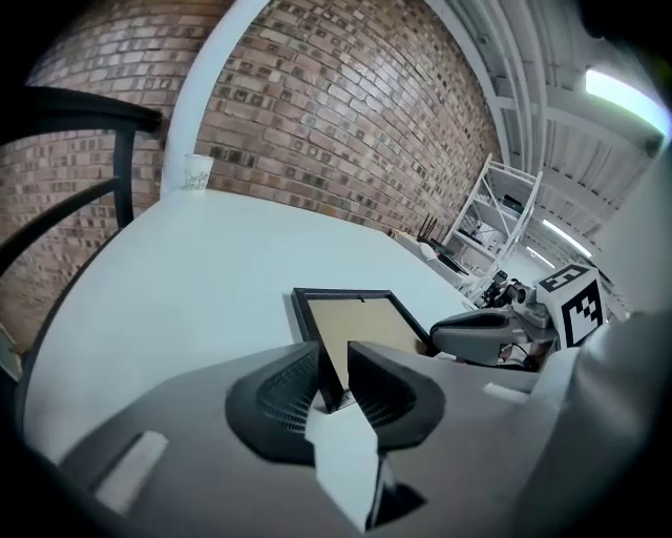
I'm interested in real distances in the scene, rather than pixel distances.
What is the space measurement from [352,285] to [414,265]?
347 millimetres

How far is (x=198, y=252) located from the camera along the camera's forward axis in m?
0.15

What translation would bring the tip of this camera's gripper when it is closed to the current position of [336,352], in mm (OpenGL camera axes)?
(-8, -23, -20)

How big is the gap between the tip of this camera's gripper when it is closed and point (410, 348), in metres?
0.10

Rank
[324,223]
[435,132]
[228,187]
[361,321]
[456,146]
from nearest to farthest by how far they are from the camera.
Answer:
[361,321] → [324,223] → [228,187] → [435,132] → [456,146]

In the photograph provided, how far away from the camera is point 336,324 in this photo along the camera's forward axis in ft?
0.50

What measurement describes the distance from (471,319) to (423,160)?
1.16m

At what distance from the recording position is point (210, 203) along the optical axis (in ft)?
0.89

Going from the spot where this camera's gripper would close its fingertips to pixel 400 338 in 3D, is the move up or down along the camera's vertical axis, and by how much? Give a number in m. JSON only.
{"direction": "down", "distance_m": 0.028}

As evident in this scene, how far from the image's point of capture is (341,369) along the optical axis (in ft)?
0.39

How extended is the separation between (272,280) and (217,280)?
0.192 feet

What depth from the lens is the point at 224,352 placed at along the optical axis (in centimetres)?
9.1

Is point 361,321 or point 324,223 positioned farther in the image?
point 324,223

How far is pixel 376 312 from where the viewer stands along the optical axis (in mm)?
187

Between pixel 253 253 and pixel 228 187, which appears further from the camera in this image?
pixel 228 187

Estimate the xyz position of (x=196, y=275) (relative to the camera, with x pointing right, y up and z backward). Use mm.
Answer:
(-139, -10, -129)

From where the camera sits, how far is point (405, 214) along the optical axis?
1125mm

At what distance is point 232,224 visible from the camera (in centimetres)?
23.9

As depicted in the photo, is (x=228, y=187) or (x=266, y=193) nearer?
(x=228, y=187)

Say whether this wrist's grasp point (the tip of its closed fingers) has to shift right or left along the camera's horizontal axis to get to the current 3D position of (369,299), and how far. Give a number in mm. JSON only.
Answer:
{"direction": "right", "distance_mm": 35}

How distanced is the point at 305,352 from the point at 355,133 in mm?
892

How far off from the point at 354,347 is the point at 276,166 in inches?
29.06

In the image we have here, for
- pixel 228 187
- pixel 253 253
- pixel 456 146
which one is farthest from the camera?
pixel 456 146

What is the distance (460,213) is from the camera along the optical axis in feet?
4.82

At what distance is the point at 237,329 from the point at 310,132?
77.0cm

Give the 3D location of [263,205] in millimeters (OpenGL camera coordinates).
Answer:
(-191, 159, -380)

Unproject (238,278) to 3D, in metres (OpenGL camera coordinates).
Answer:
(-0.103, -0.014, -0.153)
